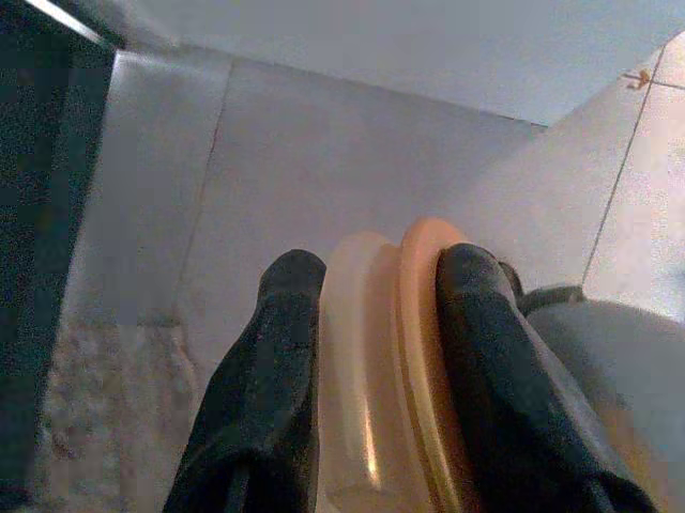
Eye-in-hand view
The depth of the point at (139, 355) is 68 cm.
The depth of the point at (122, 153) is 67 cm.
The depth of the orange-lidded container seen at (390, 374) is 7 cm.
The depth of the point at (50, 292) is 67 cm.
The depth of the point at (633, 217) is 58 cm.
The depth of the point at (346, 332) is 7 cm.
